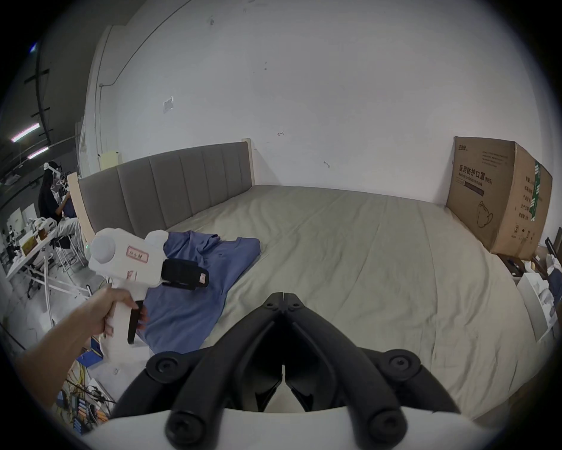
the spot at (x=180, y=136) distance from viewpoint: 59in.
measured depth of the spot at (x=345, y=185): 43in.
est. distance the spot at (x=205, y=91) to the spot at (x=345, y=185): 59in.
